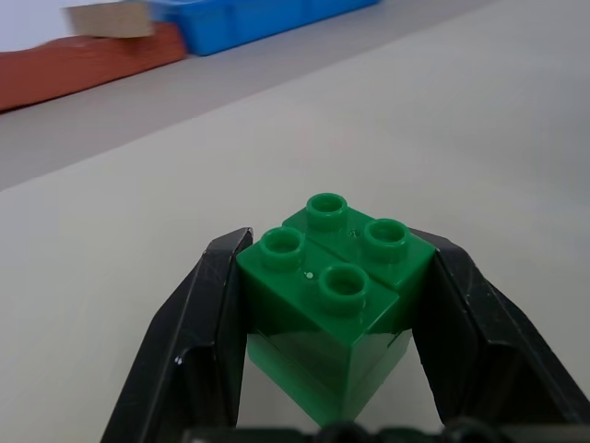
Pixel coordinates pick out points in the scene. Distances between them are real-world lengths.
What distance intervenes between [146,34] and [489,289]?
1.428 feet

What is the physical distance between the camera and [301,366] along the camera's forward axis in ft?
0.26

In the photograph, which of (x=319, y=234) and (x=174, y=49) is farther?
(x=174, y=49)

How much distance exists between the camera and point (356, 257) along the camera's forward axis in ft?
0.26

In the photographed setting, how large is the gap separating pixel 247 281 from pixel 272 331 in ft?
0.04

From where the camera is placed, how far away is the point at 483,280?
6.9 cm

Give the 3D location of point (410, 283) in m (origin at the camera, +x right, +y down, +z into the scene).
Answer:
(0.024, 0.013, 0.074)

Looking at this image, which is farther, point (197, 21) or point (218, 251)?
point (197, 21)

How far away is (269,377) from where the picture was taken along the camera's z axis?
0.310 ft

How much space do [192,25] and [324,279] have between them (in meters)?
0.44

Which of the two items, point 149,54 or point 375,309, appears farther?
point 149,54

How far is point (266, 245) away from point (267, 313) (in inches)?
0.58

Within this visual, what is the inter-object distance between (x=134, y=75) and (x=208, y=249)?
424 mm

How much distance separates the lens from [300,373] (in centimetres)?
8.1

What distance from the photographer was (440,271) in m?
0.07

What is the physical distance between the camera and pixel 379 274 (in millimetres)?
73

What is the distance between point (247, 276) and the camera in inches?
3.03

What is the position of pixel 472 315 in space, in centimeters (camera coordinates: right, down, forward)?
(3.1, 1.6, 6.3)

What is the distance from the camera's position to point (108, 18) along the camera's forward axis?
1.239ft

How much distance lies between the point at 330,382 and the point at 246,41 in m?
0.48

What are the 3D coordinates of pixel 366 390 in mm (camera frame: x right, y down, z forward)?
(16, 38, 82)
